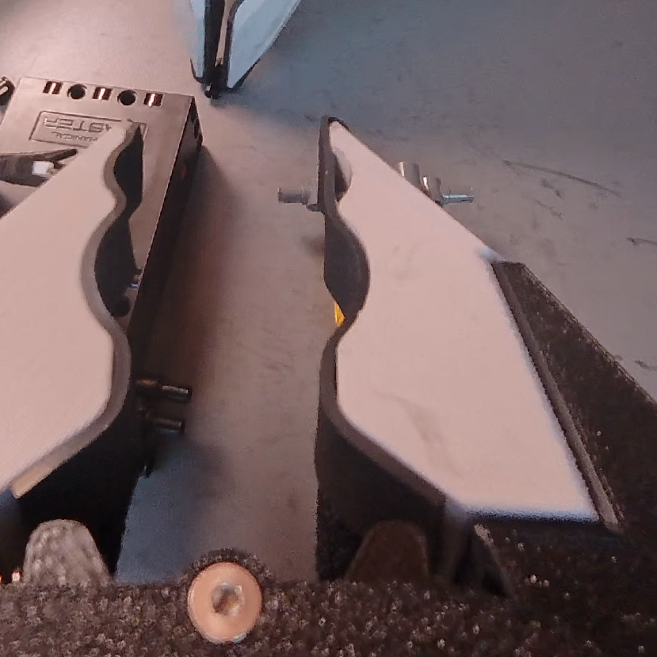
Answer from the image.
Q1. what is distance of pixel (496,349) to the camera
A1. 3.4 inches

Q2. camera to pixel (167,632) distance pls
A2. 2.2 inches

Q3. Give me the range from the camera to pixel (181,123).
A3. 6.9 inches

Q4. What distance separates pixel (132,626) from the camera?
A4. 2.2 inches

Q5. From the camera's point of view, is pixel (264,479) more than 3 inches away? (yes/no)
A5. Yes

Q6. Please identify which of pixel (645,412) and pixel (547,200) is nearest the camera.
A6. Pixel (645,412)

